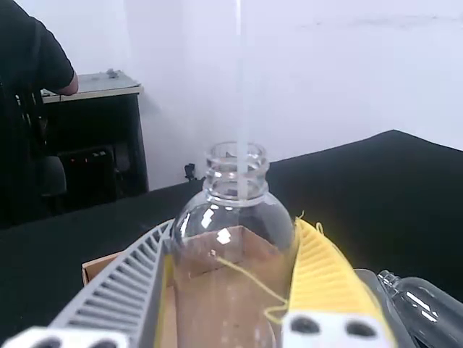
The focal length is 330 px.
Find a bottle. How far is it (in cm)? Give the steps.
Pixel: (222, 230)
Edge pixels: (172, 245), (296, 245)
Size in the image = 296 − 172 = 124 px
Actual size ≈ 4.0 cm
Distance from the camera = focal length × actual size / size in the image = 330 × 4.0 / 124 = 10.6 cm
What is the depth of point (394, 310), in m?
0.231
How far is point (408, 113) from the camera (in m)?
0.726
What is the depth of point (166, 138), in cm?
185.9
